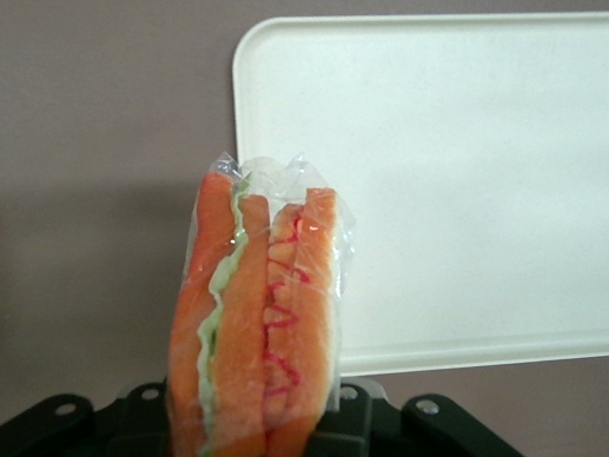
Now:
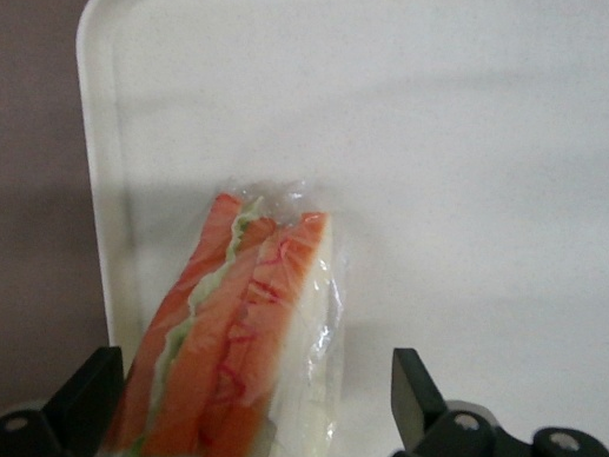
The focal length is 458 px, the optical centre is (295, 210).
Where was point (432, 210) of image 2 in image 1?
[438, 168]
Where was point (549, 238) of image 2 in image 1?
[506, 186]
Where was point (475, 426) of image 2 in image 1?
on the gripper
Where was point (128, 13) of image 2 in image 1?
[260, 46]
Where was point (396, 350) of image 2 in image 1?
on the gripper
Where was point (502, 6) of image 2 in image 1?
[481, 47]
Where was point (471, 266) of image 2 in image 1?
[460, 203]
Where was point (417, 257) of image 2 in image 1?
[428, 197]
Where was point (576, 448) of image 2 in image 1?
on the gripper
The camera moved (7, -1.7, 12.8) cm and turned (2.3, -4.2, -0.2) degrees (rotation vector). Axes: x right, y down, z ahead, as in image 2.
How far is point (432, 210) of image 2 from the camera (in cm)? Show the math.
Match in image 1: (438, 168)
Lens distortion: small
Corrected for the turn = (438, 168) rotated by (-2.3, 4.2, 0.2) degrees = (475, 186)
Parallax in x = 475 − 432 = 43 px
Pixels from centre = 475 − 295 = 180 px
Depth = (focal length × move right − pixels from centre × move ahead) / parallax = (458 × 7 − 180 × 12.8) / 43 = (3206 − 2304) / 43 = 902 / 43 = 21.0 cm
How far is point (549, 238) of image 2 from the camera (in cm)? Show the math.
Match in image 1: (506, 186)
Lens distortion: small
Corrected for the turn = (506, 186) rotated by (-2.3, 4.2, 0.2) degrees = (548, 205)
Parallax in y = 205 − 238 = -33 px
Pixels from centre = 205 − 210 = -5 px
Depth = (focal length × move down − pixels from centre × move ahead) / parallax = (458 × (-1.7) − (-5) × 12.8) / (-33) = (-778.6 − (-64)) / (-33) = -714.6 / (-33) = 21.7 cm
